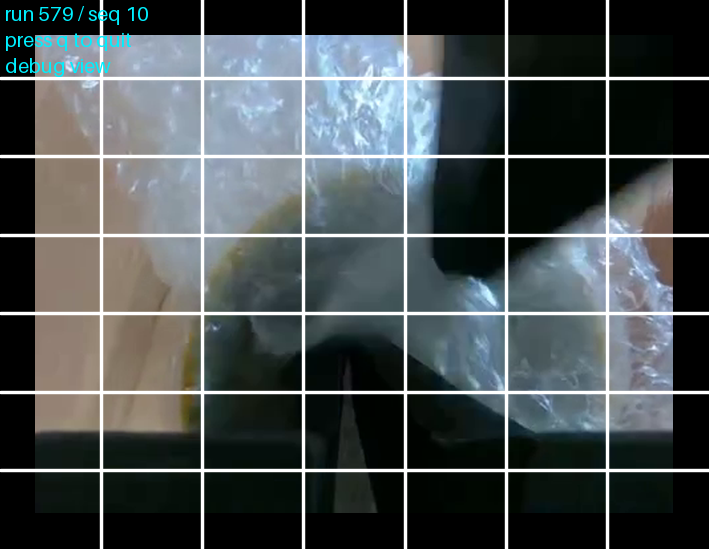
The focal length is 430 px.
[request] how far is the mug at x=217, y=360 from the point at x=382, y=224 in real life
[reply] The distance is about 4.9 centimeters.
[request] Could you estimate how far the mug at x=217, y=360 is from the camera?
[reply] The depth is 9.4 centimeters.
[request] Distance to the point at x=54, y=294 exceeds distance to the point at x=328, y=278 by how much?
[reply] Just about 3.7 centimeters.
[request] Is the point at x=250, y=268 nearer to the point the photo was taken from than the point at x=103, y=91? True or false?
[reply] true
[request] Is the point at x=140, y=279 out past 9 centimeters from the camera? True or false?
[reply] true
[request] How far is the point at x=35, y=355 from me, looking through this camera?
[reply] The camera is 13.5 centimeters from the point at x=35, y=355.
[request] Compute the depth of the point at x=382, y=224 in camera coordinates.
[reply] 10.1 centimeters or so.
